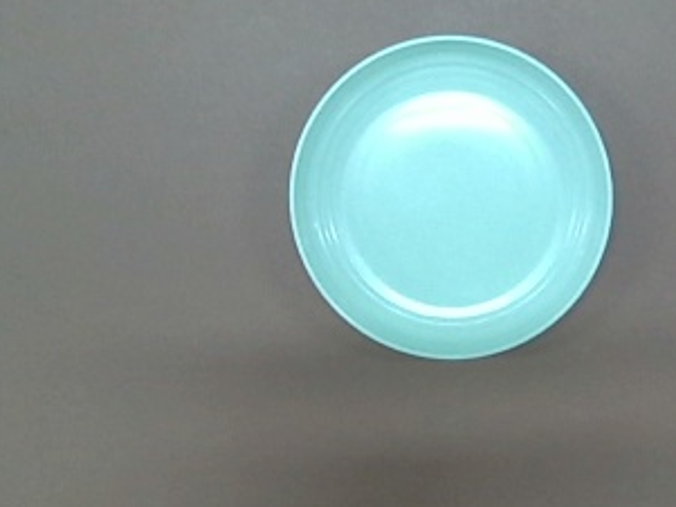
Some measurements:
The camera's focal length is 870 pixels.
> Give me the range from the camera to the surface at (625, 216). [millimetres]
542 mm
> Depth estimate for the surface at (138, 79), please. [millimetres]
572 mm
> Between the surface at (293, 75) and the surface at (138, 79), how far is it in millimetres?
97 mm
